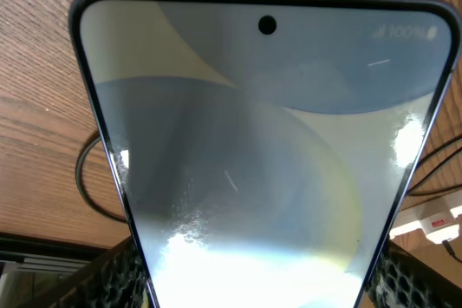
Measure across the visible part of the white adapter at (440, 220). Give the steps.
Physical size: about 6.4 cm
Opposite edges: (433, 199), (447, 239)
Apparent size = sqrt((447 - 433)^2 + (239 - 199)^2) = 42 px
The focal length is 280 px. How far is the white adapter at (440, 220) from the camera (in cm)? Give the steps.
Distance from the camera = focal length * physical size / apparent size = 280 * 6.4 / 42 = 42.7 cm
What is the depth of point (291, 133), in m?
0.064
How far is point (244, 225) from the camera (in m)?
0.078
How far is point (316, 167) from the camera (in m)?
0.068
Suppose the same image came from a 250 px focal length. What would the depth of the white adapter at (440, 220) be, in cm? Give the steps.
Distance from the camera = focal length * physical size / apparent size = 250 * 6.4 / 42 = 38.1 cm
